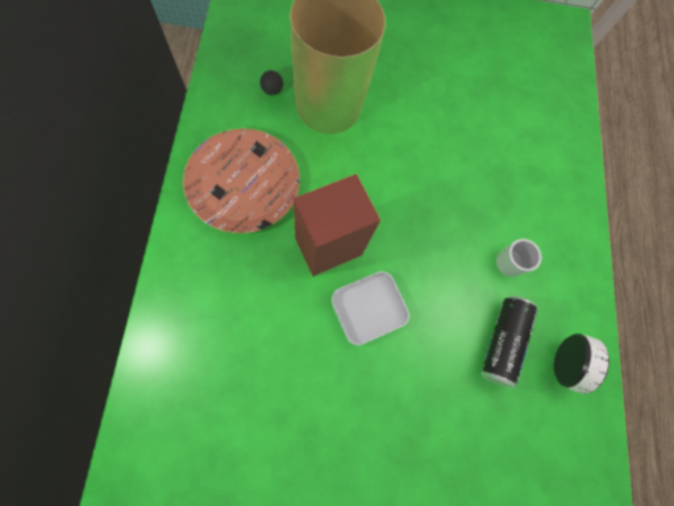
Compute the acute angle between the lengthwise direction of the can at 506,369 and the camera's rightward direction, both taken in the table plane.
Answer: Roughly 67 degrees.
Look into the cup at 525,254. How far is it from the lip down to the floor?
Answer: Roughly 4.7 cm.
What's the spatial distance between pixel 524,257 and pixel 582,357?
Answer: Roughly 18.1 cm.
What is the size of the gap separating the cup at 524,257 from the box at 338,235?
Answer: Roughly 23.1 cm.
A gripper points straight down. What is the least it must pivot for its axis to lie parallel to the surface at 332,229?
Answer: Roughly 90 degrees.
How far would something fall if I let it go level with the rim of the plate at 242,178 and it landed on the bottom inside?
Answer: Roughly 1.6 cm.
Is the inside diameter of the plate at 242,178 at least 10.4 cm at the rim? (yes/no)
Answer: Yes.
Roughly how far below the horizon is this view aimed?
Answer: Roughly 73 degrees.
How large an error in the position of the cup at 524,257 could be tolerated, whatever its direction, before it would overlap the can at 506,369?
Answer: Roughly 4.2 cm.
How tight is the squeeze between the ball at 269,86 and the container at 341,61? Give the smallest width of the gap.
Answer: Roughly 2.6 cm.
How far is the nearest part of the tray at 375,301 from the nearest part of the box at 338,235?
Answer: Roughly 3.7 cm.
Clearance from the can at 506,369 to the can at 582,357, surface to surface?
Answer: Roughly 5.8 cm.
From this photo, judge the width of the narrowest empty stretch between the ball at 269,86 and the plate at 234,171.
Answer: Roughly 8.0 cm.
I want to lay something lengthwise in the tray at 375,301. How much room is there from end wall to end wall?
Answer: Roughly 10.3 cm.
